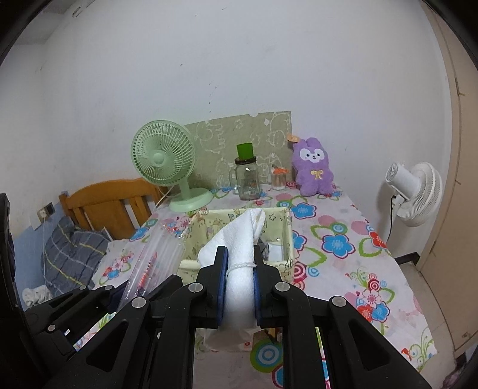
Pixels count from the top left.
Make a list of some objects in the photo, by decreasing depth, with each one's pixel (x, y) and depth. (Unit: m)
1. wooden headboard: [102, 203], 0.841 m
2. glass jar: [246, 171], 0.585 m
3. purple plush toy: [310, 160], 0.576 m
4. green fan: [163, 152], 0.484 m

